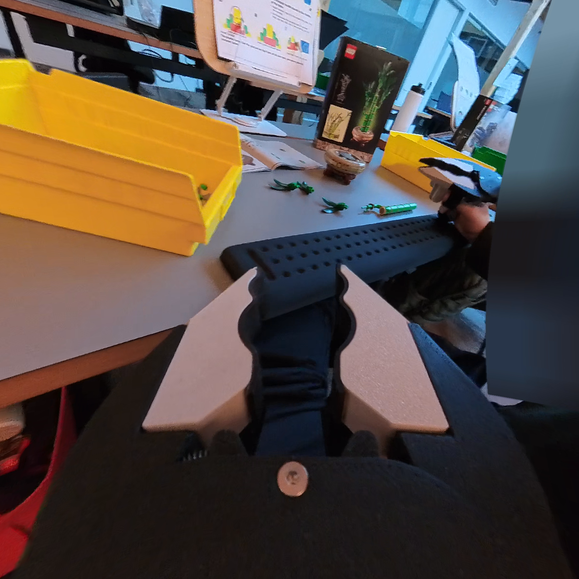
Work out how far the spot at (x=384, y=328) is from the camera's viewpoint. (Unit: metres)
0.089

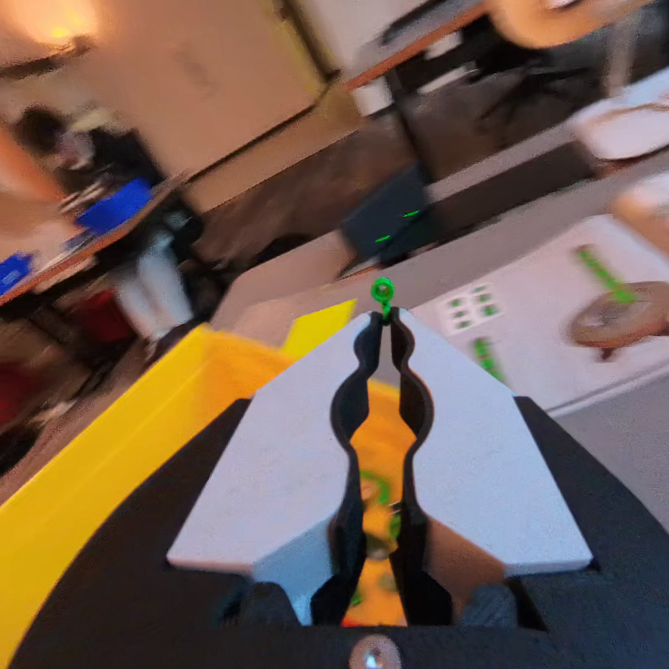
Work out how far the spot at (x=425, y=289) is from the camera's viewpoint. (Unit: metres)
0.428

